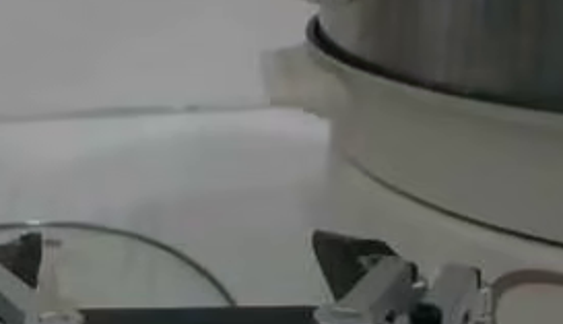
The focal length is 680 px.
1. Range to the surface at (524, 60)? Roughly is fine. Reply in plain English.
The image puts the surface at (524, 60) at a depth of 0.28 metres.
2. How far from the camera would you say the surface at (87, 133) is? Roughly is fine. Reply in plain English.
Along the camera's viewing axis, the surface at (87, 133) is 0.64 metres out.
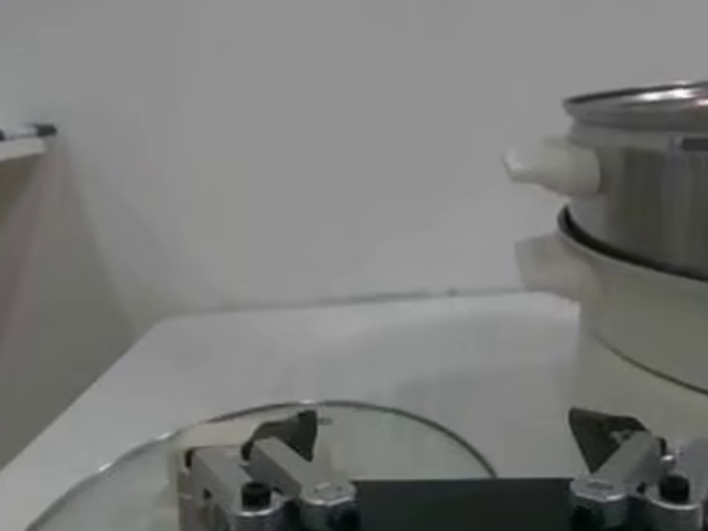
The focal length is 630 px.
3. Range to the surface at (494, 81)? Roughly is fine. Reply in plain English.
The image puts the surface at (494, 81) at a depth of 0.63 metres.
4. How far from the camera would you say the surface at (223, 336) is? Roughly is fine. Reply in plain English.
Along the camera's viewing axis, the surface at (223, 336) is 0.66 metres out.
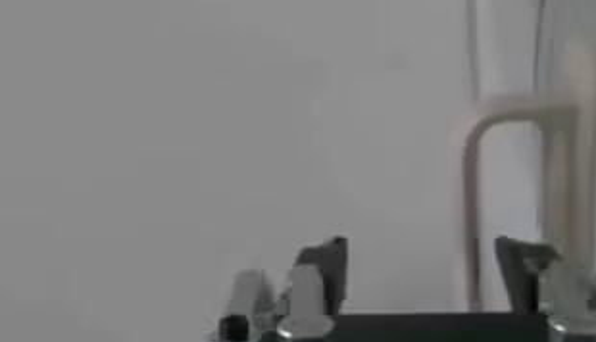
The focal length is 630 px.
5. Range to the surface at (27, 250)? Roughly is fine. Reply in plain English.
The image puts the surface at (27, 250) at a depth of 0.66 metres.
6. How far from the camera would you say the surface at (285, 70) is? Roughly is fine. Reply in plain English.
Along the camera's viewing axis, the surface at (285, 70) is 0.58 metres out.
